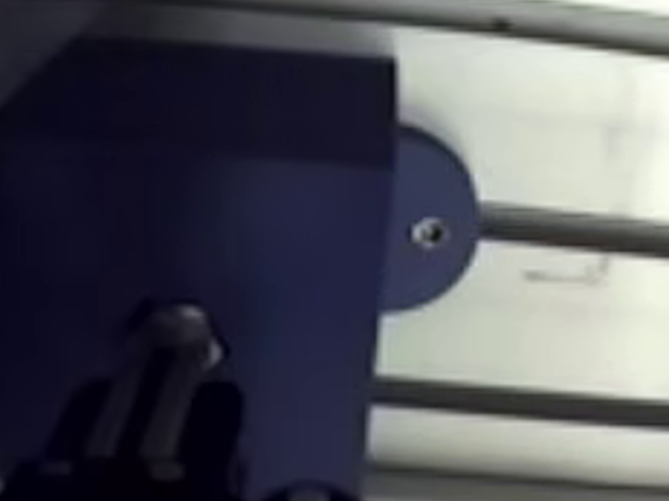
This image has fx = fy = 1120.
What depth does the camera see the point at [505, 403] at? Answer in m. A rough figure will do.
approximately 0.29 m
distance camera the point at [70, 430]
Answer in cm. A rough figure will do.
approximately 16 cm
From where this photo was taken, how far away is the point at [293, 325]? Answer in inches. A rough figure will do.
approximately 8 in
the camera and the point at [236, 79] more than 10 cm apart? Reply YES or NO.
YES
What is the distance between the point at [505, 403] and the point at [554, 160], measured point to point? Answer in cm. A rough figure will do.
approximately 7 cm
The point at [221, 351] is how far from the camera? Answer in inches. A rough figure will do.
approximately 8 in
